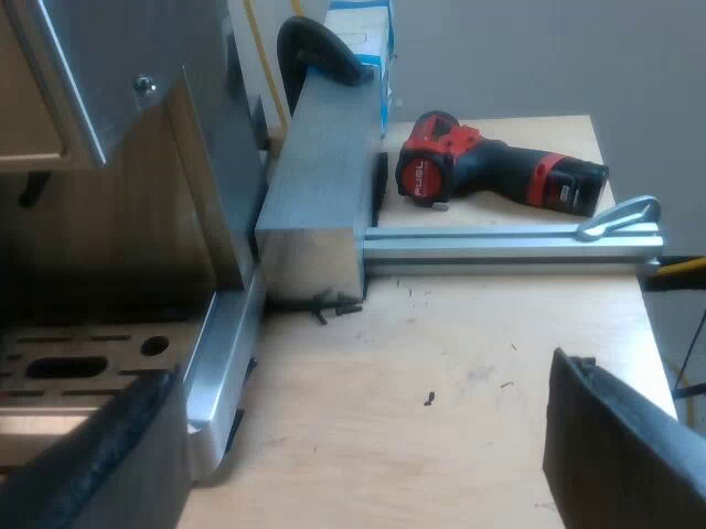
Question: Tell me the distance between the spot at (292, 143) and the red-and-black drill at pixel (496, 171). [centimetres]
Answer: 19.4 cm.

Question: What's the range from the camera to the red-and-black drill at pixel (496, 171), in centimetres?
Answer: 64.2 cm.

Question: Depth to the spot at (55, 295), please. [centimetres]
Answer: 52.2 cm.

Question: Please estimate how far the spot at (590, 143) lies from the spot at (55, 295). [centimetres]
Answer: 54.1 cm.

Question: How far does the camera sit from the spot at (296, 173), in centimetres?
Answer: 57.8 cm.

